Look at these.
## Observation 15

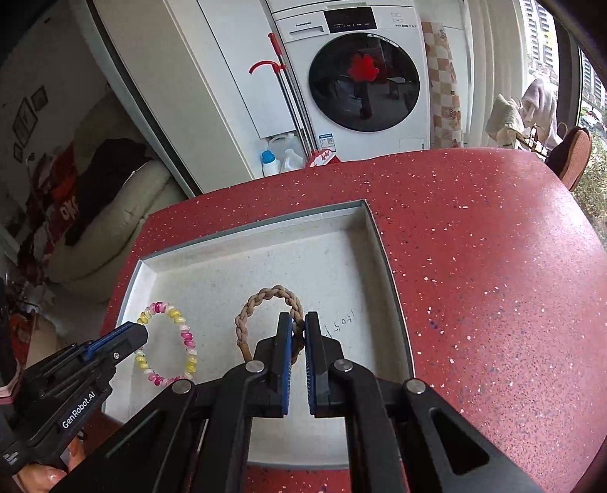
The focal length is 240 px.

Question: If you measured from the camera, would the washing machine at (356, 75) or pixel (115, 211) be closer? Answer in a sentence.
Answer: Depth-wise, of the washing machine at (356, 75) and pixel (115, 211), the nearer is pixel (115, 211).

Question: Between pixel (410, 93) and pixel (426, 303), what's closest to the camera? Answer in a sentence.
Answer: Between pixel (410, 93) and pixel (426, 303), the lens is nearest to pixel (426, 303).

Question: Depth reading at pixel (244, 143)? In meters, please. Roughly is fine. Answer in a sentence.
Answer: The range from the camera to pixel (244, 143) is 0.89 meters.

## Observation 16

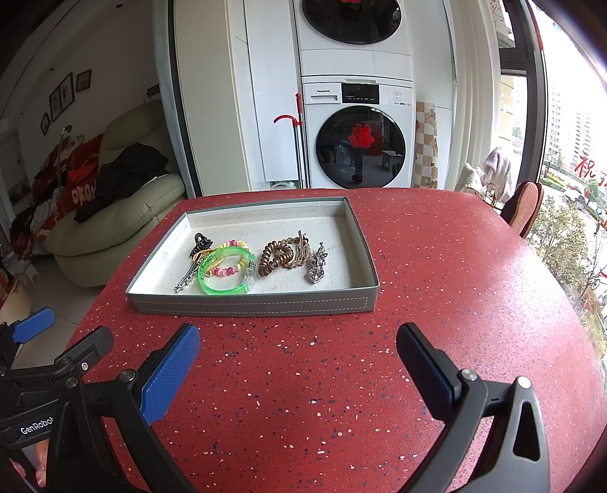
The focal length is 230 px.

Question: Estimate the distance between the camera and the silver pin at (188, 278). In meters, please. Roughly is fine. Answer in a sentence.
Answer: Looking through the camera, the silver pin at (188, 278) is about 0.28 meters away.

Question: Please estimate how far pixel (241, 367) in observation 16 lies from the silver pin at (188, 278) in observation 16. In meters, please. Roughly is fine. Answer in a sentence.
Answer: The real-world distance between pixel (241, 367) in observation 16 and the silver pin at (188, 278) in observation 16 is approximately 0.15 meters.

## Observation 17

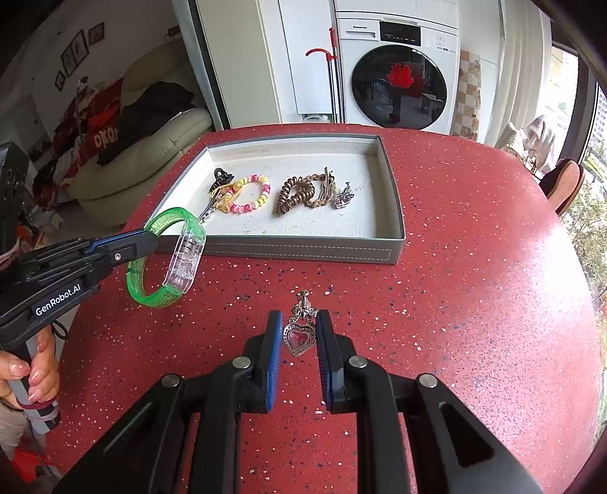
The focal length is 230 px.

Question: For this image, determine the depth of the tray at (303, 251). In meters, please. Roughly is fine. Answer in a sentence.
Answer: The camera sees the tray at (303, 251) at a depth of 0.21 meters.

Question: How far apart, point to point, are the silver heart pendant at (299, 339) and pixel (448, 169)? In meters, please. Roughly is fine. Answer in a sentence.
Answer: The actual distance between the silver heart pendant at (299, 339) and pixel (448, 169) is close to 0.34 meters.

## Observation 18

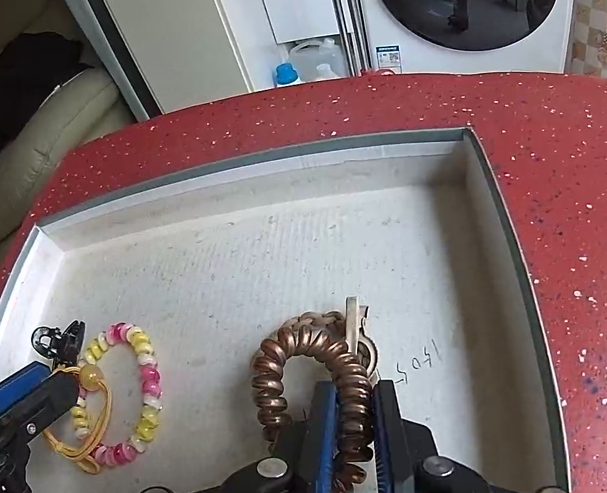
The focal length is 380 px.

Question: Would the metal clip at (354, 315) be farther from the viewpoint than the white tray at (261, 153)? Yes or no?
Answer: no

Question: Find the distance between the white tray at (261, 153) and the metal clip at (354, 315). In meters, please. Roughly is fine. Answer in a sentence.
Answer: The 3D distance between the white tray at (261, 153) and the metal clip at (354, 315) comes to 0.10 meters.

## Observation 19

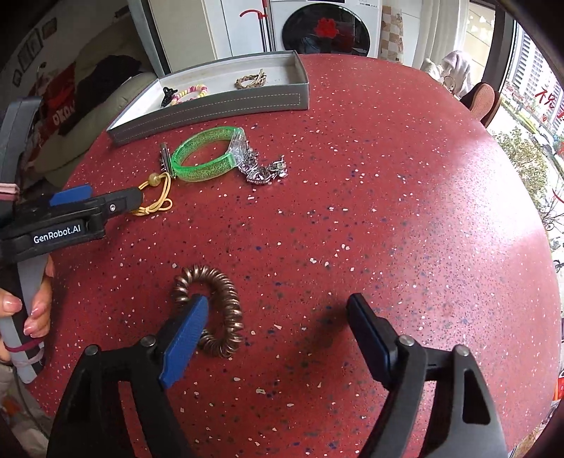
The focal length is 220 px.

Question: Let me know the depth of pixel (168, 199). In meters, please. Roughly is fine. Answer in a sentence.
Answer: Relative to the camera, pixel (168, 199) sits at a depth of 0.17 meters.

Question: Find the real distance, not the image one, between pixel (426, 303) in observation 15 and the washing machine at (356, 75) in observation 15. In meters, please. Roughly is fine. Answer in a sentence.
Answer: A straight line from pixel (426, 303) in observation 15 to the washing machine at (356, 75) in observation 15 would be 1.01 meters long.

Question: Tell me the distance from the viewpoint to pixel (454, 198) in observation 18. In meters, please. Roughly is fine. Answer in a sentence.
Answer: The z-distance from the camera to pixel (454, 198) in observation 18 is 0.18 meters.

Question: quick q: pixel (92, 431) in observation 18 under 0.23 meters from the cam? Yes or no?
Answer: yes

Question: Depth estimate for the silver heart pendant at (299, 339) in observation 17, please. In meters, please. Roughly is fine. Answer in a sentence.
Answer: From where the picture was taken, the silver heart pendant at (299, 339) in observation 17 is about 0.12 meters away.

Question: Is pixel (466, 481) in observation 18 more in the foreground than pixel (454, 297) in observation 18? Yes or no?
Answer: yes

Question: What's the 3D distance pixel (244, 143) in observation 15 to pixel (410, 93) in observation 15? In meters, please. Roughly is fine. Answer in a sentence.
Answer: distance from pixel (244, 143) in observation 15 to pixel (410, 93) in observation 15 is roughly 0.78 meters

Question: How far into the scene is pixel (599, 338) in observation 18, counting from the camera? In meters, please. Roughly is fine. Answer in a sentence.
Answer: In camera coordinates, pixel (599, 338) in observation 18 has a depth of 0.12 meters.

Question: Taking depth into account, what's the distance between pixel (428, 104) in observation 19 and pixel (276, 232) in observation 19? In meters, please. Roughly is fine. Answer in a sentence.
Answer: distance from pixel (428, 104) in observation 19 to pixel (276, 232) in observation 19 is roughly 0.34 meters

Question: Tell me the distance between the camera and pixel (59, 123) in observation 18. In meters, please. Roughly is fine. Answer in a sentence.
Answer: The z-distance from the camera to pixel (59, 123) in observation 18 is 0.70 meters.

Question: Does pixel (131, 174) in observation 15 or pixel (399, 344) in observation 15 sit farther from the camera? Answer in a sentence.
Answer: Of pixel (131, 174) in observation 15 and pixel (399, 344) in observation 15, the one sitting further away is pixel (131, 174) in observation 15.

